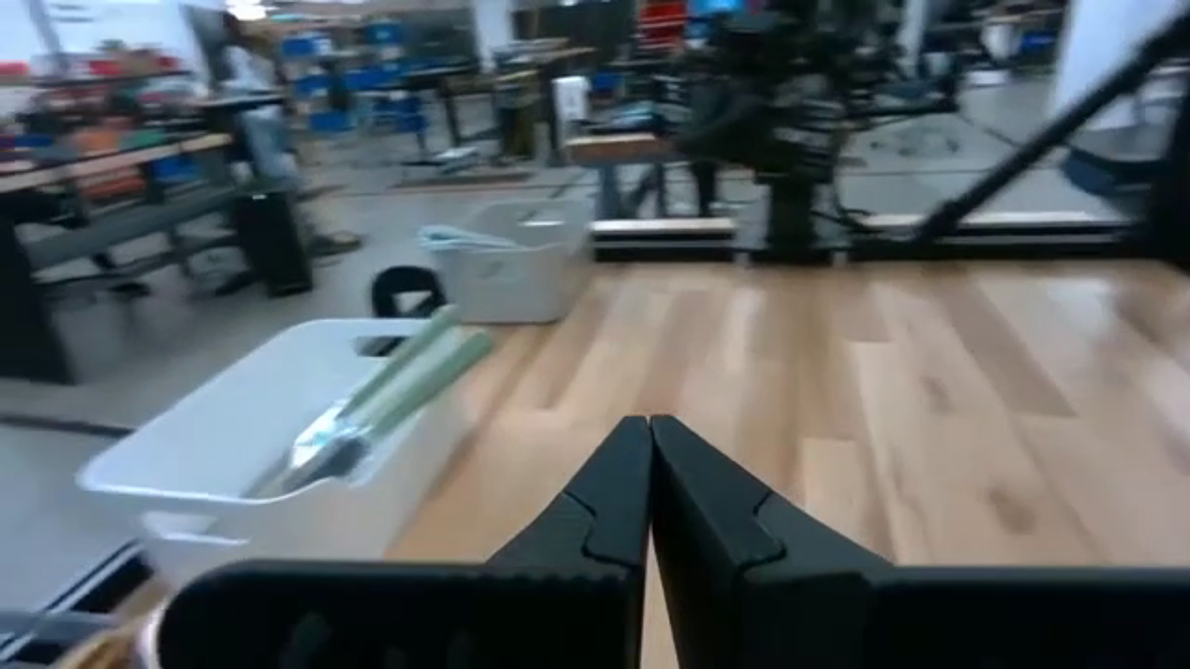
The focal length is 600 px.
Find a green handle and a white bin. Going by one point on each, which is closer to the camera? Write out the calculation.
Green handle: pixel (443, 322), depth ≈ 42.5 cm
White bin: pixel (506, 285), depth ≈ 59.0 cm
Depths: 42.5 < 59.0
Closer to the camera: green handle
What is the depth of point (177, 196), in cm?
342.4
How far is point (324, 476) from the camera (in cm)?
36.7
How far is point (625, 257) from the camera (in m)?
0.763
